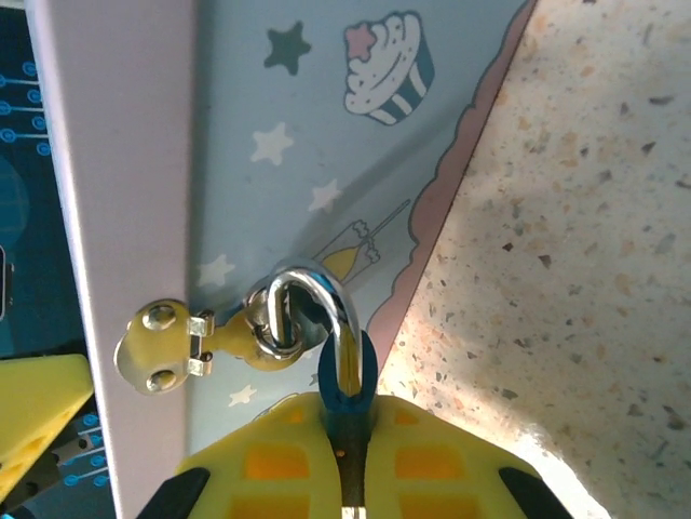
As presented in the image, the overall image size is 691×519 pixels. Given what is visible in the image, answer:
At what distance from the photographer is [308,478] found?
62 millimetres

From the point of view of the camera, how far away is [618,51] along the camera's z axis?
6.6 cm

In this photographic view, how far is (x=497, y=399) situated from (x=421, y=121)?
63 millimetres

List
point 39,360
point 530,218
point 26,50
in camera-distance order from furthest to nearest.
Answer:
1. point 26,50
2. point 39,360
3. point 530,218

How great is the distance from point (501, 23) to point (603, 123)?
25mm

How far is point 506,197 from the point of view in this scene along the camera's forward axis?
0.281ft

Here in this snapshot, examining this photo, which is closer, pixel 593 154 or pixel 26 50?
pixel 593 154

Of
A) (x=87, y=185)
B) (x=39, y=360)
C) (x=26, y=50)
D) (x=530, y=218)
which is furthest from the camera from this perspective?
(x=26, y=50)

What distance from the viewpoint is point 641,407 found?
0.070m

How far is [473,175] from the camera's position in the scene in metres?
0.092

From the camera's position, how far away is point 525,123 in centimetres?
8.0

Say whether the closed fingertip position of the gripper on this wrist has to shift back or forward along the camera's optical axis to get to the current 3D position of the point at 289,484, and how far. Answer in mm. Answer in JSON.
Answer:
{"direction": "back", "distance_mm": 33}

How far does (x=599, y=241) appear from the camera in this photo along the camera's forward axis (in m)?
0.072

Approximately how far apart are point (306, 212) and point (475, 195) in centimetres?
3.9

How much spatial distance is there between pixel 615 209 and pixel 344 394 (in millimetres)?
56

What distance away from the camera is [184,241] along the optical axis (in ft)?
0.227

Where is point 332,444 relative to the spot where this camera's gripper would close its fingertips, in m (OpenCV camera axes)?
(-0.004, -0.003, -0.019)

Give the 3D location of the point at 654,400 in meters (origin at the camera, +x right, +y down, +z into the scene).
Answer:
(0.050, 0.022, 0.068)

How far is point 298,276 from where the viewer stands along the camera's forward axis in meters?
0.076

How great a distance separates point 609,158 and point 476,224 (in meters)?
0.030

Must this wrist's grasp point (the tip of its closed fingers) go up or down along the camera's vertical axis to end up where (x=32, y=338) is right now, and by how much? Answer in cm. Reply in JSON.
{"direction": "down", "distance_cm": 7.9}

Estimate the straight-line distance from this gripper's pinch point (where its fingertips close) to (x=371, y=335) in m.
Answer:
0.028

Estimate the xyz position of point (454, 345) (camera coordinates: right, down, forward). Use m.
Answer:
(0.026, 0.020, 0.104)

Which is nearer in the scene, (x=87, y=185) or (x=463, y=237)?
(x=87, y=185)

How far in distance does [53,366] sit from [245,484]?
0.127 m

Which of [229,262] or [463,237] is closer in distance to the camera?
[229,262]

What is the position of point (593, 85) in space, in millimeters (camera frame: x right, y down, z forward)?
(41, -29, 69)
